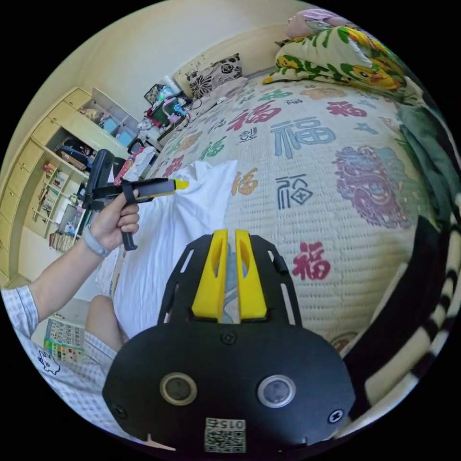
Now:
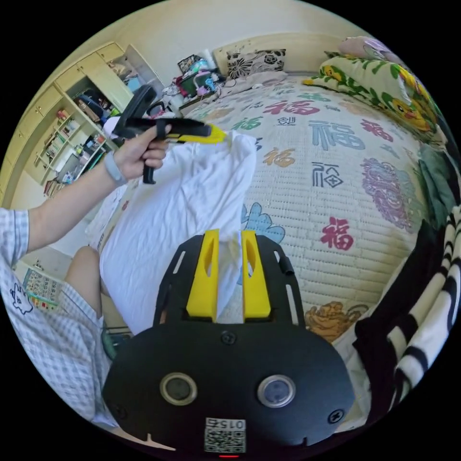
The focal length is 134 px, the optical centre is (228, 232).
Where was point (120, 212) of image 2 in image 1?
[122, 259]
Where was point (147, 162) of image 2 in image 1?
[123, 229]
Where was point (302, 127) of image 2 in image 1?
[264, 138]
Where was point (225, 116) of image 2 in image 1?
[195, 143]
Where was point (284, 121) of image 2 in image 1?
[245, 135]
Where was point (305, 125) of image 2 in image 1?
[267, 133]
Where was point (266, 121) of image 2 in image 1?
[229, 141]
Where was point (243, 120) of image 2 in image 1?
[208, 145]
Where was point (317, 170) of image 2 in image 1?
[282, 187]
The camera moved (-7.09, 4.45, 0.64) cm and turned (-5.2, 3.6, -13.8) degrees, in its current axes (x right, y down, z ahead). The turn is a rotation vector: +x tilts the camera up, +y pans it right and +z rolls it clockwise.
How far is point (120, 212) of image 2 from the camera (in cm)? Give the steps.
Match in image 1: (122, 259)
Lens distortion: too large to triangulate
Depth ~ 49.4 cm
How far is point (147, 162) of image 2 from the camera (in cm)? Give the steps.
Match in image 1: (123, 229)
Lens distortion: too large to triangulate
Depth ~ 20.2 cm
